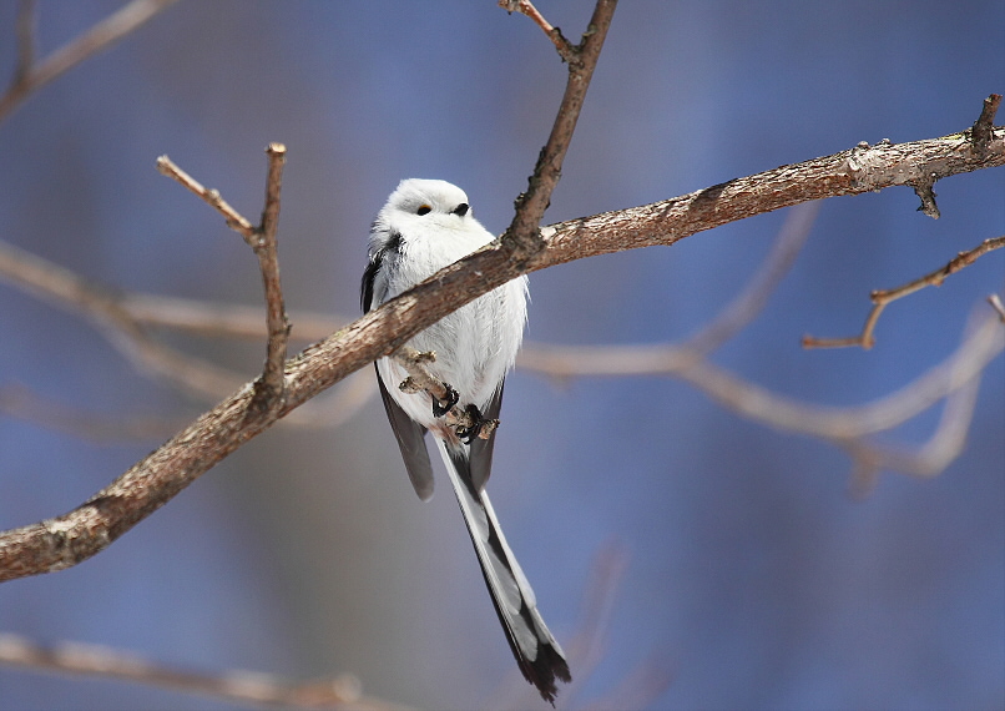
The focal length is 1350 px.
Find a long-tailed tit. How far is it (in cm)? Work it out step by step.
Pixel: (474, 382)
Edges: (410, 180), (549, 700)
Size in pixels = √((549 − 410)² + (700 − 180)²) = 538 px
Physical size ≈ 13.5 cm
Distance = focal length × physical size ÷ size in pixels = 1350 × 13.5 ÷ 538 = 33.9 cm
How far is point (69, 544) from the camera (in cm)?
22.6
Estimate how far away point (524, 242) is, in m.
0.237
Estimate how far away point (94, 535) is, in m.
0.227
